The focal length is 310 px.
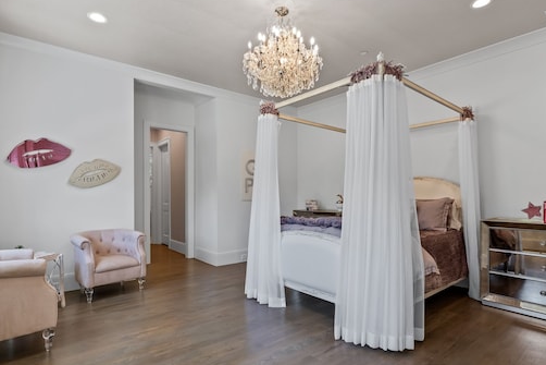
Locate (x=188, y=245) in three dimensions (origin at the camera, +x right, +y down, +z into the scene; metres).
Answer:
(-1.67, 1.27, 6.09)

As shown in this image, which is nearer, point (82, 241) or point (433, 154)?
point (82, 241)

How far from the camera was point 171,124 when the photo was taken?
19.5 ft

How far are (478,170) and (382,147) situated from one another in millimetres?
2189

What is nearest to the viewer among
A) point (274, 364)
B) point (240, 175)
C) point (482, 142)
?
point (274, 364)

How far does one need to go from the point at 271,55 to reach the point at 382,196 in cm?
169

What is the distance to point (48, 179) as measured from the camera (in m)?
4.03

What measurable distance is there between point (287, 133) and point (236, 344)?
193 inches

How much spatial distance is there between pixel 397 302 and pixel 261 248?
1.63 m

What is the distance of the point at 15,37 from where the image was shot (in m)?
3.86

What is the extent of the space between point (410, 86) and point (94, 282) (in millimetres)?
3989

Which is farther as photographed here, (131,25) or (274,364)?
(131,25)

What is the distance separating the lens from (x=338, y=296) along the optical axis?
269cm

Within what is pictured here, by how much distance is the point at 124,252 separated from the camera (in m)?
4.23

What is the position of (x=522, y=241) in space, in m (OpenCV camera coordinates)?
(2.68, 0.64, 3.23)

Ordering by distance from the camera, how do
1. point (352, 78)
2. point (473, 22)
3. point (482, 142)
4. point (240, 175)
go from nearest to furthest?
point (352, 78), point (473, 22), point (482, 142), point (240, 175)

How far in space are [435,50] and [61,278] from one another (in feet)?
17.7

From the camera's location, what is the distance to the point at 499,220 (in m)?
3.39

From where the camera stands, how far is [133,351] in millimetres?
2453

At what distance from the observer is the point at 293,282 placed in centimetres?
349

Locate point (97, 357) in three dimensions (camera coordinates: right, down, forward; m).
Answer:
(-1.37, 1.37, 2.36)

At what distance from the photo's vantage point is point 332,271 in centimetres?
301
